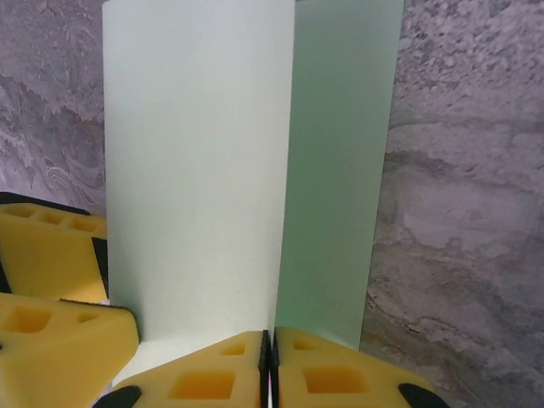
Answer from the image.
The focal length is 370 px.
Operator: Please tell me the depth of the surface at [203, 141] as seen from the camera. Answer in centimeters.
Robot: 10.8 centimeters, roughly.
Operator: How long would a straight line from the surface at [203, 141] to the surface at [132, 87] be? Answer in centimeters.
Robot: ~3.2 centimeters
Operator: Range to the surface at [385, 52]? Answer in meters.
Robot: Somewhere near 0.082 meters.
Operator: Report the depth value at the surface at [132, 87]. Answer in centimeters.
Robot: The camera is 11.6 centimeters from the surface at [132, 87].
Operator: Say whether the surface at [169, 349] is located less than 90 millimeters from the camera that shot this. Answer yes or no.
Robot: no
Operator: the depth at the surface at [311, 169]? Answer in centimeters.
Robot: 9.9 centimeters.
